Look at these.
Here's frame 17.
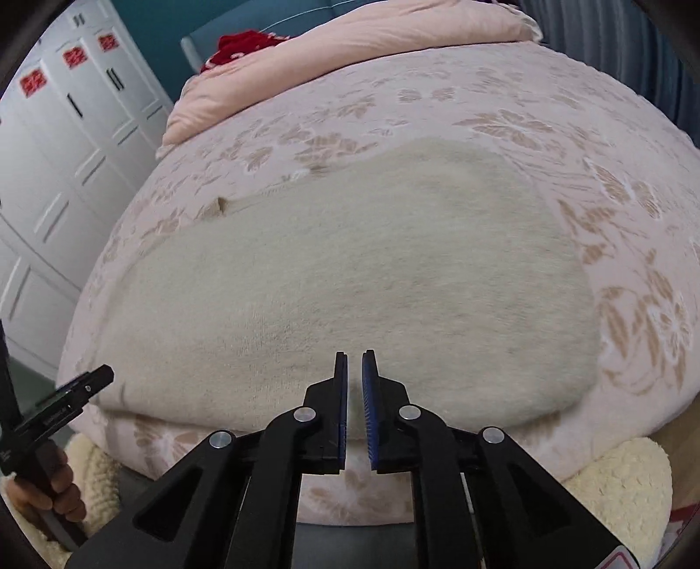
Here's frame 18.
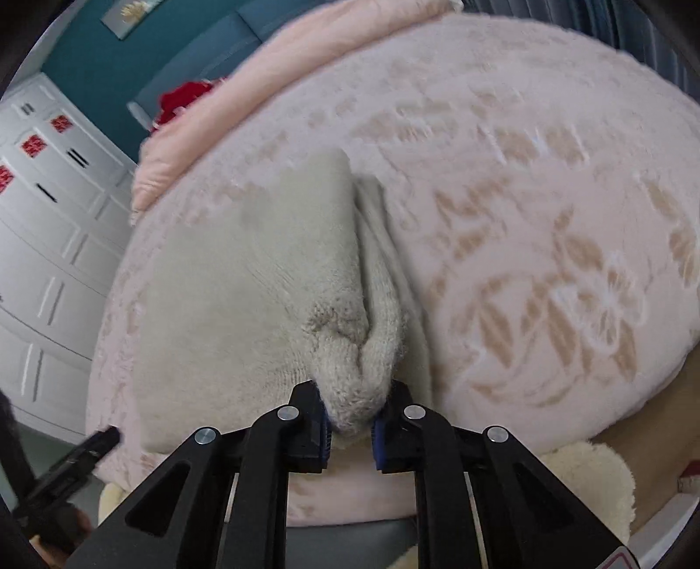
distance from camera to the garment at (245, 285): 15.1 cm
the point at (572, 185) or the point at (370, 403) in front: the point at (370, 403)
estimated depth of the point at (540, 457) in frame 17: 11.1 cm
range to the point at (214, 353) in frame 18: 14.0 cm
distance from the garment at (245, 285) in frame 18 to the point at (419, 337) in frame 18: 10.7 cm
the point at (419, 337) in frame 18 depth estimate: 15.6 cm
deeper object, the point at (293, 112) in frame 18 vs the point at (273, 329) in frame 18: the point at (293, 112) in frame 18
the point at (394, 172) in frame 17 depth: 23.3 cm
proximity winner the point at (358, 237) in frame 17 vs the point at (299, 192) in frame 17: the point at (358, 237) in frame 17
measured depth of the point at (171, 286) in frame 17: 24.5 cm
